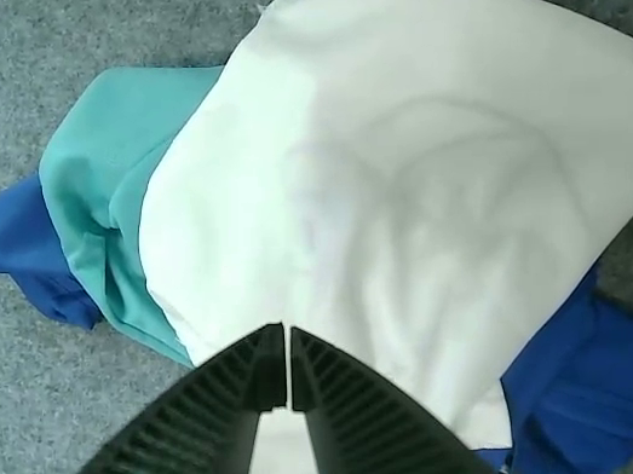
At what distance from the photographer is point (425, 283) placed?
0.206 m

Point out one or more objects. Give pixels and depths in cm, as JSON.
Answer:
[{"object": "crumpled white shirt", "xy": [416, 174], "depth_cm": 19.9}]

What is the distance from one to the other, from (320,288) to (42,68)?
21.2 cm

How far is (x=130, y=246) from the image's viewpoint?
9.36 inches

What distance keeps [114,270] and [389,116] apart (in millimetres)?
142

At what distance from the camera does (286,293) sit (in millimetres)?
194

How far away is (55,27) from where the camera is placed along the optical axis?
29.5 cm

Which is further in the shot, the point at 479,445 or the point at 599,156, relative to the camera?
the point at 479,445

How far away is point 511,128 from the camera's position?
0.199m

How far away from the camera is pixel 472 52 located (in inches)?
7.67

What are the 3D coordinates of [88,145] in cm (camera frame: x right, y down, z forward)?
(-9.4, -3.8, 22.6)

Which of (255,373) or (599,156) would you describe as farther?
(599,156)

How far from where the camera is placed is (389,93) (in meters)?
0.194

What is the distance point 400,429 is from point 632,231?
0.201 m

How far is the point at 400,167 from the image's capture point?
0.197 metres

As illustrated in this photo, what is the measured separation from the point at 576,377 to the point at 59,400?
0.267 m

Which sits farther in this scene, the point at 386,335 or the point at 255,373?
the point at 386,335

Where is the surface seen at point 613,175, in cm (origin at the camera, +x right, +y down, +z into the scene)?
(10.9, -2.2, 20.2)
